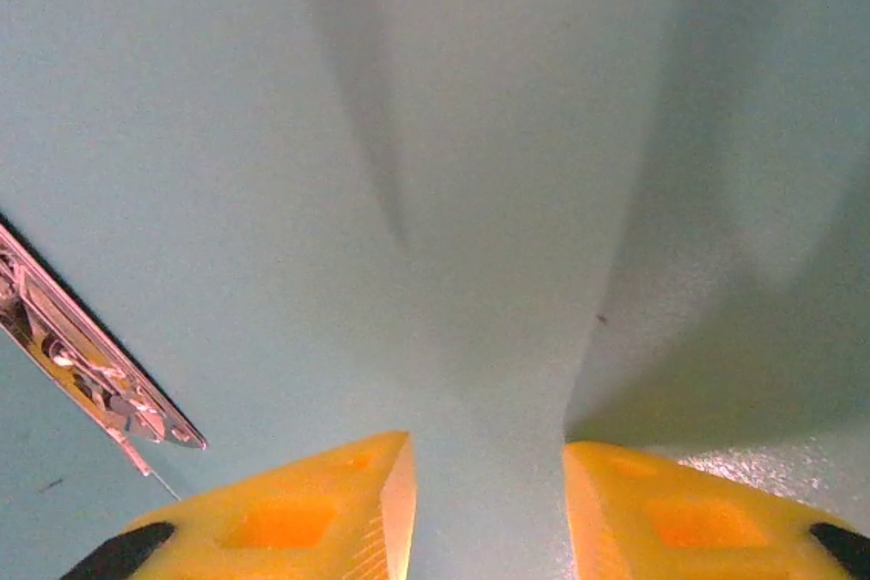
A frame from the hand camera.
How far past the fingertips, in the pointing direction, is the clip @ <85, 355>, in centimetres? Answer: About 6.2cm
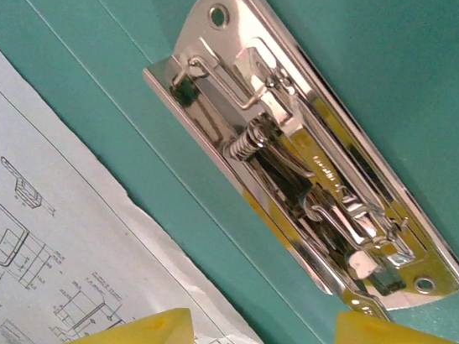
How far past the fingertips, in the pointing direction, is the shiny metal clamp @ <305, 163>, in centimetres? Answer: About 0.9cm
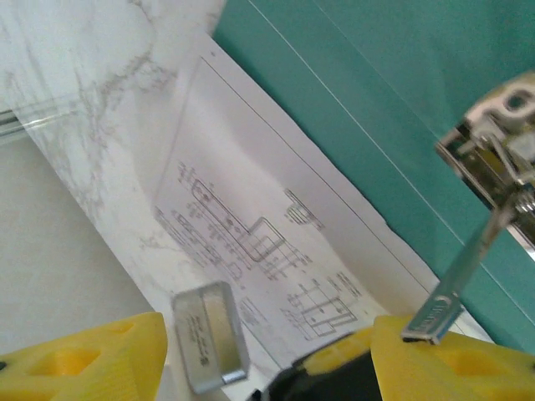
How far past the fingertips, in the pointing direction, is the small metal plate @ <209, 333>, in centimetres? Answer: About 3.4cm
